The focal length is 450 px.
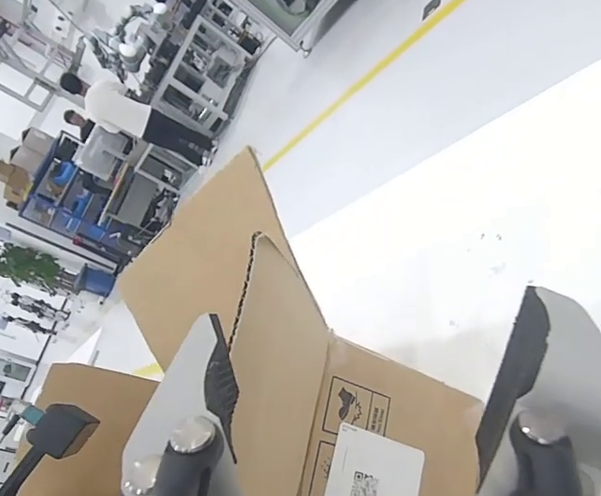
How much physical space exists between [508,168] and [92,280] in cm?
634.7

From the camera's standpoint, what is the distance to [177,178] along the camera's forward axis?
5.937 metres

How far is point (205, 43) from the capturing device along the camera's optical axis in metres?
5.506

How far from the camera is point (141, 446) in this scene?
0.092 m

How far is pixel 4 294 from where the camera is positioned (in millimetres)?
6306

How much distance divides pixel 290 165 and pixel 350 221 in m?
2.442

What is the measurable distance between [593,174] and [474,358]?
7.09 inches

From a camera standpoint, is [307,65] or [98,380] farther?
[307,65]

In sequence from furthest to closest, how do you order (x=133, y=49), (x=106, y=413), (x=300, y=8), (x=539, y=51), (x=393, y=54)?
(x=133, y=49) > (x=300, y=8) > (x=393, y=54) > (x=539, y=51) > (x=106, y=413)

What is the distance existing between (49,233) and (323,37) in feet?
13.354

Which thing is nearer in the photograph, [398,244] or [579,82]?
[579,82]

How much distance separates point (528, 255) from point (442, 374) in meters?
0.128

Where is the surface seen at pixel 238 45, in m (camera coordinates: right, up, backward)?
(-0.710, 2.298, -5.607)

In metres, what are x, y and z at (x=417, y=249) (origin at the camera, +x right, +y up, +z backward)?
(0.127, 0.000, -0.494)

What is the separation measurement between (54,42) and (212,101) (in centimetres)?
250.1

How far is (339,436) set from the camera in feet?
0.808

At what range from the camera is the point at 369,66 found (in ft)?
8.808

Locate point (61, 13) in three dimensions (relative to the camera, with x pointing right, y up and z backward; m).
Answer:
(-2.939, 2.873, -6.276)

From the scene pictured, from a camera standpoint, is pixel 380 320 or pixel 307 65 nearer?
pixel 380 320

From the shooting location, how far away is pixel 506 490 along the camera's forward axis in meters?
0.073

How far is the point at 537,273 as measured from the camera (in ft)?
1.121

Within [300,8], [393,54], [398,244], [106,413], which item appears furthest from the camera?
[300,8]

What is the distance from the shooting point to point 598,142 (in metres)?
0.352
